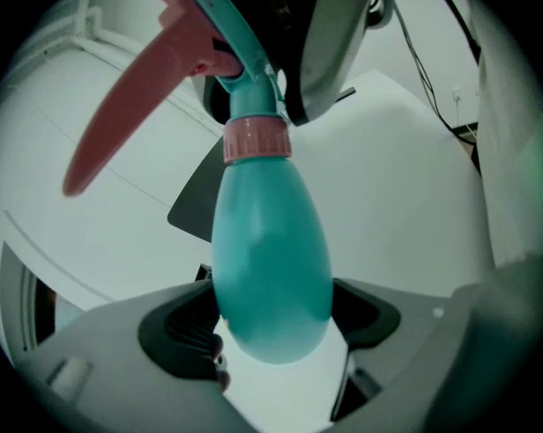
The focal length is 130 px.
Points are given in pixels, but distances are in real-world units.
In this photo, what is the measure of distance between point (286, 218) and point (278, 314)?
5.2 centimetres

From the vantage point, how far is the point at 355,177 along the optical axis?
25.2 cm

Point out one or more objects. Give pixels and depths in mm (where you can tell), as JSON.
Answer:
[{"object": "pink collar", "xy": [256, 140], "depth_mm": 62}, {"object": "long pink trigger", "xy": [127, 113]}]

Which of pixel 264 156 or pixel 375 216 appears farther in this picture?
pixel 375 216

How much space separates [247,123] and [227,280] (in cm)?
8.5

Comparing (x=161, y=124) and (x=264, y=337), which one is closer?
(x=264, y=337)

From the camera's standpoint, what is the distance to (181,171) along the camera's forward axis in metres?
0.541

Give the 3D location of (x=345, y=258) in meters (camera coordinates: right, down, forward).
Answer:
(0.124, 0.070, 0.201)

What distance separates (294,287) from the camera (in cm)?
6.3

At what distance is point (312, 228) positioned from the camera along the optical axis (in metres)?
0.072

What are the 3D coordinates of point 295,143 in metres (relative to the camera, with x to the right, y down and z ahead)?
(0.107, -0.319, 0.534)

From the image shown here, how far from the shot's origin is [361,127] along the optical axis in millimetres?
288

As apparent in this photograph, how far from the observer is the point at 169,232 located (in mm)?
475

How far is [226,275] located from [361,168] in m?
0.317

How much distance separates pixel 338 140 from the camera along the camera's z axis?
342 mm

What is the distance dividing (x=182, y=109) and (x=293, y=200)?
91.2 cm

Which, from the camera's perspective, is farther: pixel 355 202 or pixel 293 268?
pixel 355 202

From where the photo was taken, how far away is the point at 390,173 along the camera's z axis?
195mm
